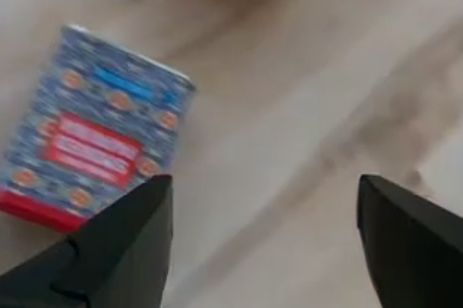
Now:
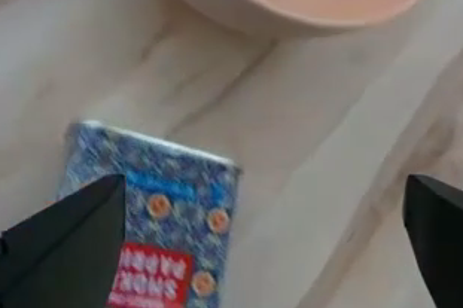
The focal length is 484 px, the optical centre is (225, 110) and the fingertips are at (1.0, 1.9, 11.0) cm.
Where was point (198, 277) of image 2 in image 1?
[146, 162]
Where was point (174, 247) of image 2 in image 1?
[129, 134]
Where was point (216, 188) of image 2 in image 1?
[169, 94]
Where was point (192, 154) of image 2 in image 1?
[155, 65]
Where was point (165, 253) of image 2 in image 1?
[120, 137]
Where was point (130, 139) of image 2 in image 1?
[105, 45]
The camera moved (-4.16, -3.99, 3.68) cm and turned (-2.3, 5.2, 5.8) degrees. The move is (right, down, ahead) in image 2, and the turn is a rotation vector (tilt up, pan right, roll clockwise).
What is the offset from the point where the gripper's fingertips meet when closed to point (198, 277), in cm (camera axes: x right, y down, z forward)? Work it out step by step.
Same point in image 1: (146, 162)
Lens distortion: small
With the camera's turn undone = (146, 162) rotated by (2.3, -5.2, -5.8) degrees = (105, 153)
Parallax in y = 153 - 277 = -124 px
Pixels from centre = 153 - 110 = 43 px
Depth = (focal length * move down - pixels from centre * move ahead) / parallax = (484 * (-3.99) - 43 * 3.68) / (-124) = (-1931.16 - 158.24) / (-124) = -2089.4 / (-124) = 16.9 cm
Right of the camera = (x - centre x) * depth / focal length = (198 - 225) * 16.9 / 484 = -0.9 cm
Down from the camera = (y - centre y) * depth / focal length = (277 - 110) * 16.9 / 484 = 5.8 cm
From the fingertips = (right, down, depth) - fingertips = (-0.9, 5.8, 16.9) - (1.0, 1.9, 11.0) = (-1.9, 3.9, 5.9) cm
Is that point where the fingertips would close? no
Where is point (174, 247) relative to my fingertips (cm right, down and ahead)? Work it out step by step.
Same point in image 1: (129, 134)
Lens distortion: small
With the camera's turn undone = (129, 134) rotated by (2.3, -5.2, -5.8) degrees = (85, 127)
Parallax in y = 127 - 247 = -120 px
Pixels from centre = 127 - 110 = 17 px
Depth = (focal length * move down - pixels from centre * move ahead) / parallax = (484 * (-3.99) - 17 * 3.68) / (-120) = (-1931.16 - 62.56) / (-120) = -1993.72 / (-120) = 16.6 cm
Right of the camera = (x - centre x) * depth / focal length = (174 - 225) * 16.6 / 484 = -1.7 cm
Down from the camera = (y - centre y) * depth / focal length = (247 - 110) * 16.6 / 484 = 4.7 cm
From the fingertips = (right, down, depth) - fingertips = (-1.7, 4.7, 16.6) - (1.0, 1.9, 11.0) = (-2.7, 2.8, 5.6) cm
Is that point where the fingertips would close? no
